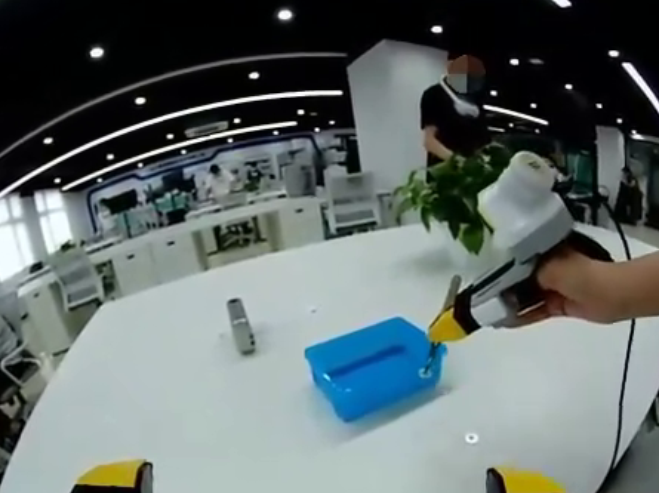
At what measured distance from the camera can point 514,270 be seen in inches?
9.00

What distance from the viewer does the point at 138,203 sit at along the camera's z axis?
186.80 inches

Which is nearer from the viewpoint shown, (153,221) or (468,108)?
(468,108)

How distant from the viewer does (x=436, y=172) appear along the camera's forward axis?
2.593ft

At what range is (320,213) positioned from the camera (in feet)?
9.613

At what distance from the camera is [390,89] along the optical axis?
10.081 feet

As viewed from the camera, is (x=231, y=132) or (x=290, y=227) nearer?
(x=290, y=227)

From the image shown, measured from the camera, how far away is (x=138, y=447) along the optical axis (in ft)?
0.999

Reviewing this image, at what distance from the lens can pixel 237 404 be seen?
0.389m

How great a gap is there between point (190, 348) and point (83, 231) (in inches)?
254.51

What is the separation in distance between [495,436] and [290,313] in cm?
48.0

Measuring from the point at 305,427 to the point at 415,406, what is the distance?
0.143 metres

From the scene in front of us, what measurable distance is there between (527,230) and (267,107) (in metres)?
5.816

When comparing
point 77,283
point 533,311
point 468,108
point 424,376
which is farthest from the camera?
point 77,283

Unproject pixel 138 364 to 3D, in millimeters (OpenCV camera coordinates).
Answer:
(-392, 221, 518)

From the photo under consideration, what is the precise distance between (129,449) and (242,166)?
556.2cm

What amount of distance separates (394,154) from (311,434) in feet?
10.904

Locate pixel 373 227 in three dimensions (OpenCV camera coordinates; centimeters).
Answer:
(44.3, -19.9, 313.5)

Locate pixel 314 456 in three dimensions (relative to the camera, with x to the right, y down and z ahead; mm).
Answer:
(-16, 230, 290)

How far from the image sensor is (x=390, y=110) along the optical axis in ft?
10.473

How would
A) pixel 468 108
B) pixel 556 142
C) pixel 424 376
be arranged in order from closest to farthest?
pixel 424 376
pixel 468 108
pixel 556 142

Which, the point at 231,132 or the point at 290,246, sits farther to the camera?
the point at 231,132

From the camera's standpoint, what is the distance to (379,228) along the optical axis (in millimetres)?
3211
